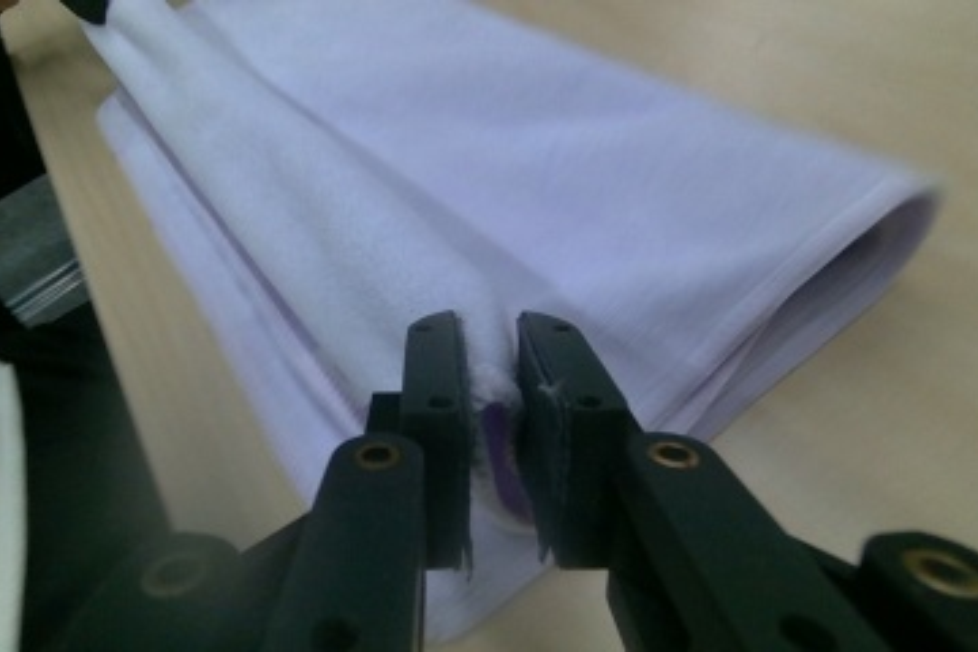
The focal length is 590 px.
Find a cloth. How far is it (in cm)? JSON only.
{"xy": [400, 161], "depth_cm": 23.0}
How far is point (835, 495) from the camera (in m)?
0.14
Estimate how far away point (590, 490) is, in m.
0.07
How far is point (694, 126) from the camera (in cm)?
17.5
